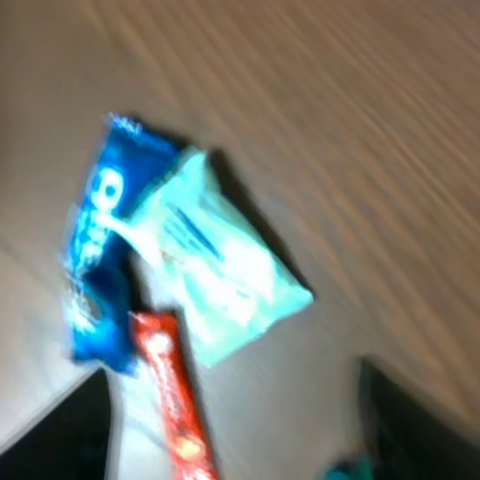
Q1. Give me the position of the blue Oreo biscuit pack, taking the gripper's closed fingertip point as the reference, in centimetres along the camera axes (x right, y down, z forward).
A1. (-6.1, -9.0, 21.1)

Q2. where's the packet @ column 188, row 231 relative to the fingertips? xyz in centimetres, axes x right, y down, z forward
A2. (-2.3, -3.9, 19.2)

